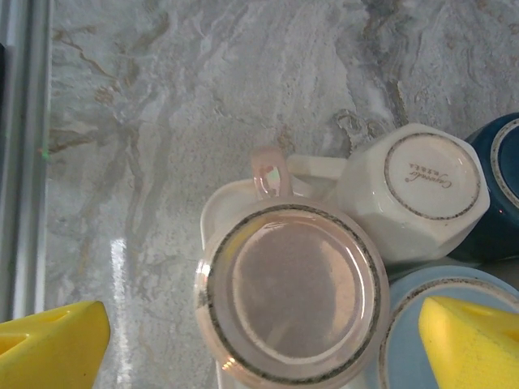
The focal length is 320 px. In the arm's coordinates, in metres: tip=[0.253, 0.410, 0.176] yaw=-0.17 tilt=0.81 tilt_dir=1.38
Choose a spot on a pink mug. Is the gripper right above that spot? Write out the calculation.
Pink mug: at (290, 296)
Spot straight below the gripper: (261, 315)
Gap right in the image: about 0.012 m
Gap up in the image: about 0.007 m
Image right, in the arm's axes = (cos(yaw), sin(yaw)) = (cos(-0.17), sin(-0.17)) = (0.986, -0.169)
Image up, in the arm's axes = (-sin(yaw), cos(yaw)) = (0.169, 0.986)
Move = gap right * image right + gap up * image up = 0.012 * (0.986, -0.169) + 0.007 * (0.169, 0.986) = (0.013, 0.005) m
Goal = tip + move = (0.253, 0.410) + (0.013, 0.005) = (0.266, 0.415) m
Distance to move = sqrt(0.013^2 + 0.005^2) = 0.014 m
Lined up (within 0.02 m)? 0.014 < 0.02, so yes
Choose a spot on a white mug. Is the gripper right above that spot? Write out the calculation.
White mug: at (413, 191)
Spot straight below the gripper: (261, 315)
Gap right in the image: about 0.074 m
Gap up in the image: about 0.054 m
Image right, in the arm's axes = (cos(yaw), sin(yaw)) = (cos(-0.17), sin(-0.17)) = (0.986, -0.169)
Image up, in the arm's axes = (-sin(yaw), cos(yaw)) = (0.169, 0.986)
Move = gap right * image right + gap up * image up = 0.074 * (0.986, -0.169) + 0.054 * (0.169, 0.986) = (0.082, 0.041) m
Goal = tip + move = (0.253, 0.410) + (0.082, 0.041) = (0.335, 0.451) m
Distance to move = sqrt(0.082^2 + 0.041^2) = 0.092 m
Lined up (within 0.02 m)? 0.092 >= 0.02, so no
